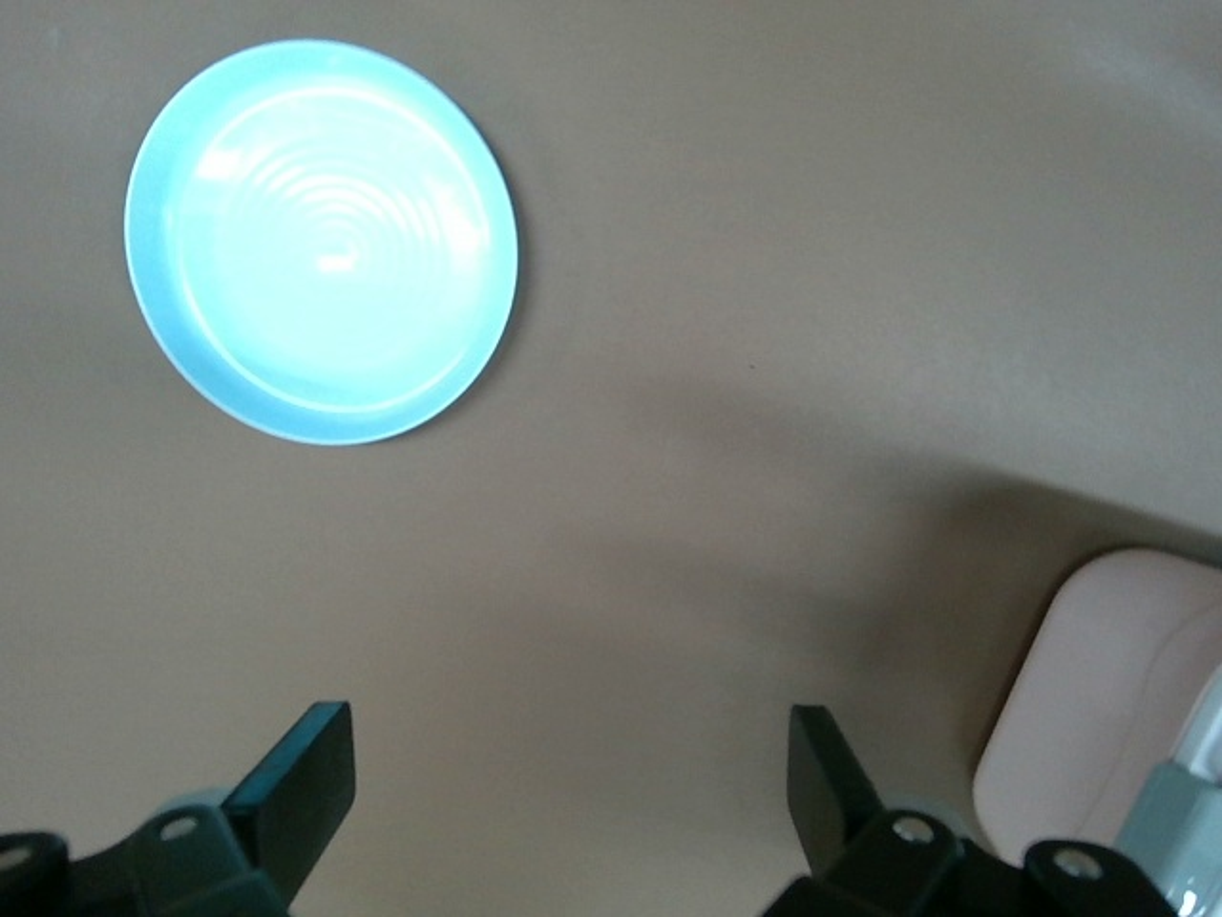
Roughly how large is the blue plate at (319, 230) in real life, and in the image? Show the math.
True span ≈ 18.4 cm
Edges: (175, 95), (466, 387)
Span in the image = √((466 - 175)² + (387 - 95)²) = 412 px
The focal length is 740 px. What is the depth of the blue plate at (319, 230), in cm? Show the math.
Distance from the camera = focal length · true span / span in the image = 740 · 18.4 / 412 = 33.0 cm
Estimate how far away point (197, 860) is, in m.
0.097
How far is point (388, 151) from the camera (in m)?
0.353
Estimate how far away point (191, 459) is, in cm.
38.7
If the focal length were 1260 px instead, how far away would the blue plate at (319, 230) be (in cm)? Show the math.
Distance from the camera = focal length · true span / span in the image = 1260 · 18.4 / 412 = 56.3 cm
